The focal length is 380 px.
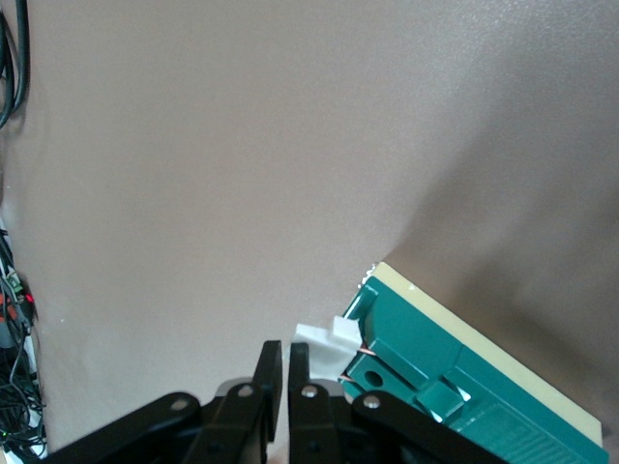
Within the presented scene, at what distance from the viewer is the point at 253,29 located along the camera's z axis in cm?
18.5

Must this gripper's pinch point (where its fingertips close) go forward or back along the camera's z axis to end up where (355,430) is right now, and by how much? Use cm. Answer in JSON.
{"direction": "back", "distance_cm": 5.7}

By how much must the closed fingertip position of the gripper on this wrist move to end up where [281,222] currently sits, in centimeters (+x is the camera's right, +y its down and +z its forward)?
(-0.7, -6.6, 5.7)

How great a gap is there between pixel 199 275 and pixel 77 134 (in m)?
0.159

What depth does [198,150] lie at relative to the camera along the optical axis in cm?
23.6

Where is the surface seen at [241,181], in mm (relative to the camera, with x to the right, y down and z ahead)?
(-43, -32, 226)

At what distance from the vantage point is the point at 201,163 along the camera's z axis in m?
0.239

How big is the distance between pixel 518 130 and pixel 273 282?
162 mm

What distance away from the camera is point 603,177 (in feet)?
0.432

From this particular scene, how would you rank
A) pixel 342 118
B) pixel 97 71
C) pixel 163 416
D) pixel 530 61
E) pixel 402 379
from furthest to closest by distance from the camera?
pixel 97 71, pixel 342 118, pixel 402 379, pixel 530 61, pixel 163 416

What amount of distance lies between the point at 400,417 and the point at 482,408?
0.240 feet

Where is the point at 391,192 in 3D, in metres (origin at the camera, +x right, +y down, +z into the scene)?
(0.037, -0.019, 0.177)

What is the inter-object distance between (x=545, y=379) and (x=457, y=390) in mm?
46

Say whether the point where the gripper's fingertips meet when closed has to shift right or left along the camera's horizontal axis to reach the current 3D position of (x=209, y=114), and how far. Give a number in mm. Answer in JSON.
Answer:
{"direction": "left", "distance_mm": 50}

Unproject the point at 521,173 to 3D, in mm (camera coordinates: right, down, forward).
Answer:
(82, -23, 145)

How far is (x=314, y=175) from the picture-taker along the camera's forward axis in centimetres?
19.6

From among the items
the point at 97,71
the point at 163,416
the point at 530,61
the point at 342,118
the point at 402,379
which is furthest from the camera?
the point at 97,71

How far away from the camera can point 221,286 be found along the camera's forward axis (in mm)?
275

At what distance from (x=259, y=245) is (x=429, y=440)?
0.163m

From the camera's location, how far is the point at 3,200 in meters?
0.452

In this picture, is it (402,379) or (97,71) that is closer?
(402,379)

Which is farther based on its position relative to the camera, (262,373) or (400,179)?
(400,179)

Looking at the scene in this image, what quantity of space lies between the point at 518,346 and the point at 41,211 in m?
0.459

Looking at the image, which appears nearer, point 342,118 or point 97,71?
point 342,118

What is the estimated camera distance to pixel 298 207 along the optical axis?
0.210m

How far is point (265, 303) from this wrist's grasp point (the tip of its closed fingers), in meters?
0.095

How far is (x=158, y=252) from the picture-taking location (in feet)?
1.002
